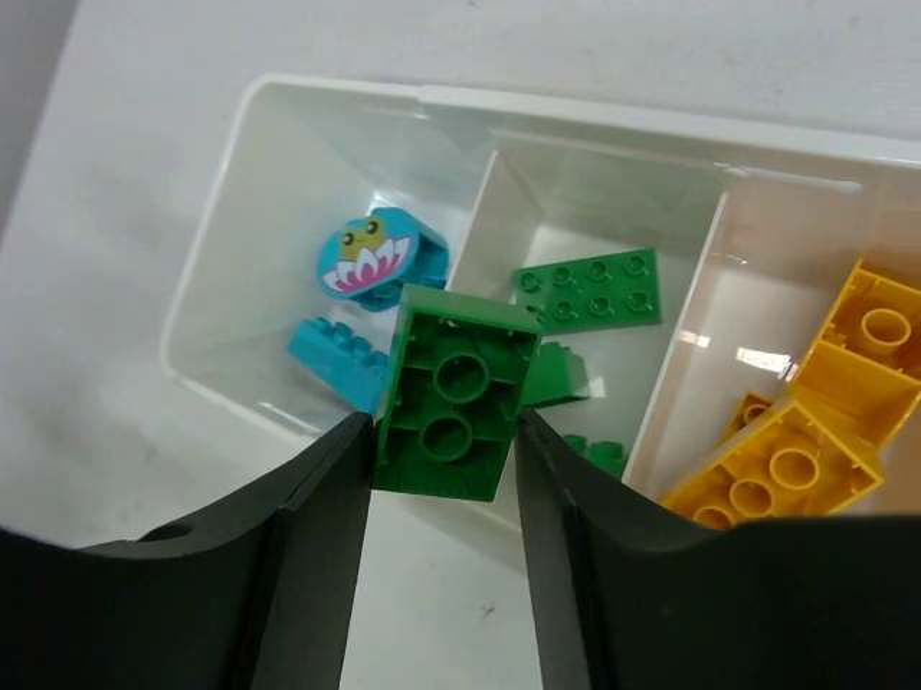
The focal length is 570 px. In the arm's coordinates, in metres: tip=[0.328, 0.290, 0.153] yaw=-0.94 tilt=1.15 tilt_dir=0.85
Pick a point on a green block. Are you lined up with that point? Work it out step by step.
Green block: pixel (454, 397)
Where the gripper would land, going straight down: (443, 422)
Offset right in the image ≈ 0.012 m
Offset up in the image ≈ 0.004 m
Image right, in the arm's axes = (cos(yaw), sin(yaw)) = (cos(-0.94), sin(-0.94)) = (0.590, -0.808)
Image up, in the arm's axes = (-sin(yaw), cos(yaw)) = (0.808, 0.590)
Move = offset right * image right + offset up * image up = 0.012 * (0.590, -0.808) + 0.004 * (0.808, 0.590) = (0.010, -0.007) m
New position = tip + move = (0.328, 0.290) + (0.010, -0.007) = (0.338, 0.283) m
Distance to move = sqrt(0.010^2 + (-0.007)^2) = 0.012 m
Lined up (within 0.02 m)? 0.012 < 0.02, so yes
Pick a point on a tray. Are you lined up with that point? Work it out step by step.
Tray: pixel (287, 108)
Where the gripper would land, going straight down: (443, 422)
Offset right in the image ≈ -0.103 m
Offset up in the image ≈ 0.152 m
Image right, in the arm's axes = (cos(yaw), sin(yaw)) = (cos(-0.94), sin(-0.94)) = (0.590, -0.808)
Image up, in the arm's axes = (-sin(yaw), cos(yaw)) = (0.808, 0.590)
Move = offset right * image right + offset up * image up = -0.103 * (0.590, -0.808) + 0.152 * (0.808, 0.590) = (0.062, 0.173) m
New position = tip + move = (0.328, 0.290) + (0.062, 0.173) = (0.390, 0.463) m
Distance to move = sqrt(0.062^2 + 0.173^2) = 0.184 m
Lined up (within 0.02 m)? 0.184 >= 0.02, so no
